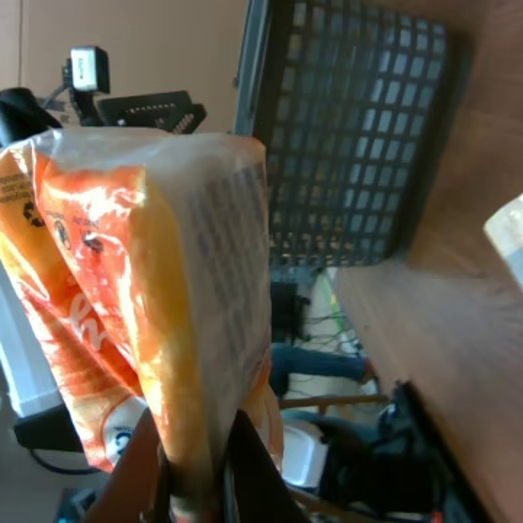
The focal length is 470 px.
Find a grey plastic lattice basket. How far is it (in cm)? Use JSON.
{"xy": [346, 63], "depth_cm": 57.7}
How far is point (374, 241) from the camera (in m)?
0.696
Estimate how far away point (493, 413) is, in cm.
48.6
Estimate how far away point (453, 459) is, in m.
0.539
